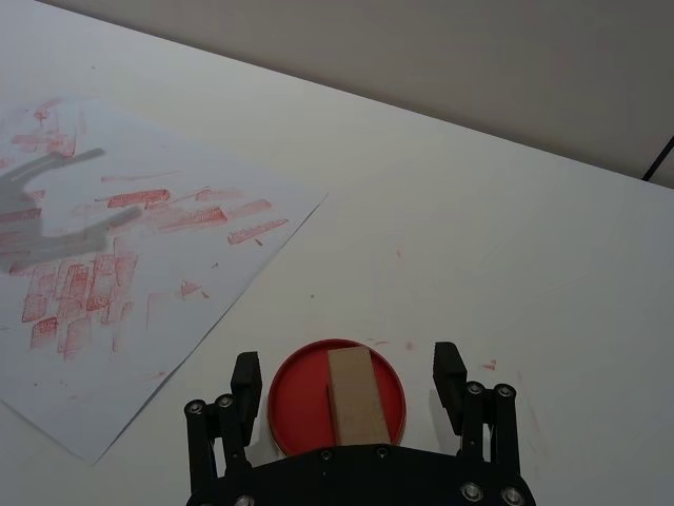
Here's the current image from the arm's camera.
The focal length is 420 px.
Where along the depth axis is point [176, 474], counting from the camera? In cm, please. Round it.
19 centimetres
nearer the camera? point [547, 317] or point [642, 485]
Point [642, 485]
how far past point [72, 319] is point [579, 226], depth-wise
In cm, please. Round it.
4 centimetres
